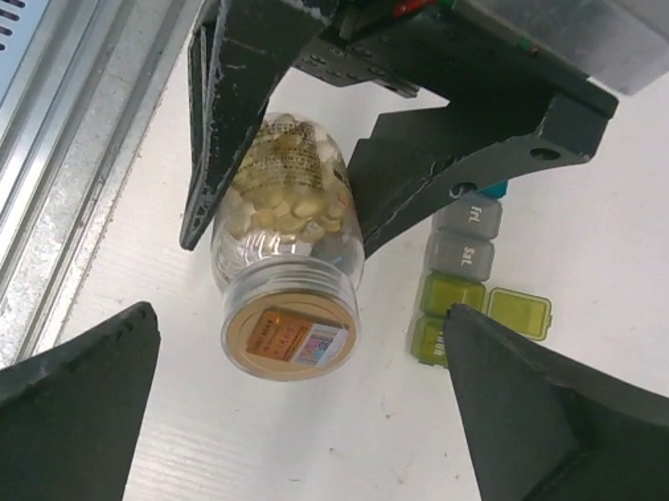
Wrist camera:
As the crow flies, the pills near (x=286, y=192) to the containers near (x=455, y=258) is 20.3 cm.
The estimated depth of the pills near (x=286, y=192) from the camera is 15.9 cm.
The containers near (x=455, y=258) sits 33.8 cm from the camera.
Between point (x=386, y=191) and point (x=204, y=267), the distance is 18.2 cm.
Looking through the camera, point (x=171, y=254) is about 32.4 cm away.
